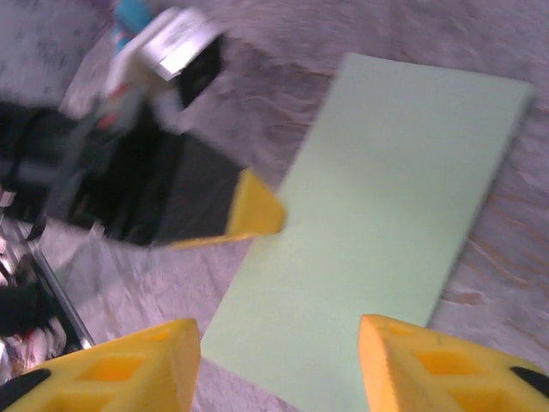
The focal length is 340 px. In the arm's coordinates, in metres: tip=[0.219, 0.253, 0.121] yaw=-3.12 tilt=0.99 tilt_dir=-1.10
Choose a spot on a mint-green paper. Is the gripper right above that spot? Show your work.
Mint-green paper: at (386, 184)
Where the gripper would land: (391, 339)
Gap right in the image ≈ 0.013 m
Gap up in the image ≈ 0.084 m
Image right, in the arm's axes = (cos(yaw), sin(yaw)) = (cos(-3.12), sin(-3.12)) = (-1.000, -0.022)
Image up, in the arm's axes = (-sin(yaw), cos(yaw)) = (0.022, -1.000)
Move = gap right × image right + gap up × image up = 0.013 × (-1.000, -0.022) + 0.084 × (0.022, -1.000) = (-0.011, -0.084) m
Goal = tip + move = (0.219, 0.253) + (-0.011, -0.084) = (0.208, 0.169) m
Length of the move = √((-0.011)² + (-0.084)²) = 0.085 m
Lined up (within 0.02 m)? 0.085 ≥ 0.02, so no
